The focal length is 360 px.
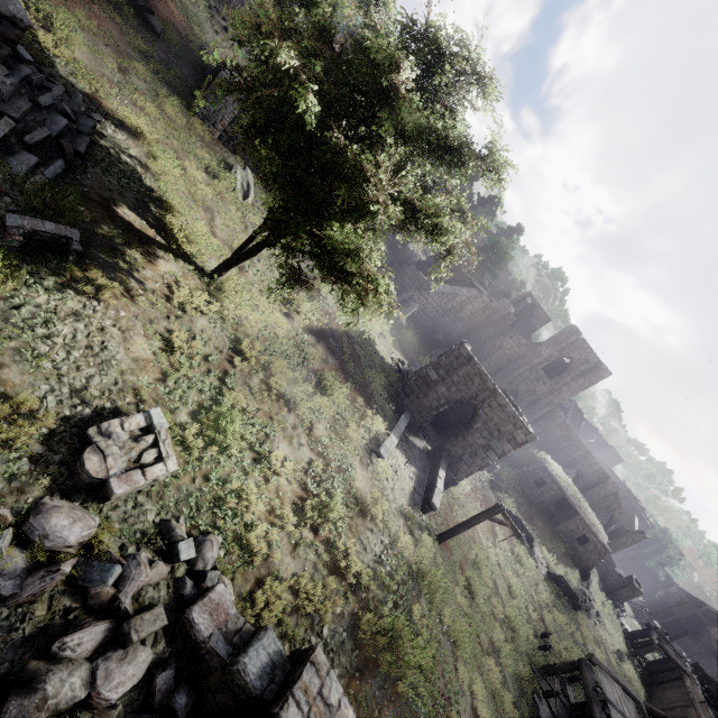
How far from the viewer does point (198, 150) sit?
52.5 feet

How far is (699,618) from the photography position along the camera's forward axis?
5800 centimetres

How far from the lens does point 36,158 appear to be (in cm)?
865

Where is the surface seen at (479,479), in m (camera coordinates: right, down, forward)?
(8.78, 8.78, 26.12)

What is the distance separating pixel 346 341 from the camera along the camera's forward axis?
17.6 m

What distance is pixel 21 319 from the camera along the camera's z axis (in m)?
6.83

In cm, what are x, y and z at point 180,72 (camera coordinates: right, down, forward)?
(-908, -1455, 1822)

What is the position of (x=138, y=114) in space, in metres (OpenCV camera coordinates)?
(-8.44, -9.34, 13.74)

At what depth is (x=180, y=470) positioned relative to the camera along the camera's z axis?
782cm

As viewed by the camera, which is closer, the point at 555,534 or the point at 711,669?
the point at 555,534

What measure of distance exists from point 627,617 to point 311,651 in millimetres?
55222

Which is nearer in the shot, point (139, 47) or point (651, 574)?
point (139, 47)

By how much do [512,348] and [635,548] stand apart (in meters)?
60.4

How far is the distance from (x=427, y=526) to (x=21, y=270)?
1531 cm

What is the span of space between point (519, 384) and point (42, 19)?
39.8 metres

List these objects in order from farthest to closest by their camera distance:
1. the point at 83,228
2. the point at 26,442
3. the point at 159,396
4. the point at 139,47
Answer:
the point at 139,47 → the point at 83,228 → the point at 159,396 → the point at 26,442

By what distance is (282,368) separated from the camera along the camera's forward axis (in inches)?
515

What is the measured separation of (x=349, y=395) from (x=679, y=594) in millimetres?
80292

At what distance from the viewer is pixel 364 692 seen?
341 inches

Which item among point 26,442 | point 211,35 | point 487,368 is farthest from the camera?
point 487,368

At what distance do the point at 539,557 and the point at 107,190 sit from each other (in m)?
31.1

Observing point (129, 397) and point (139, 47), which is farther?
point (139, 47)

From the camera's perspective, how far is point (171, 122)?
1539cm
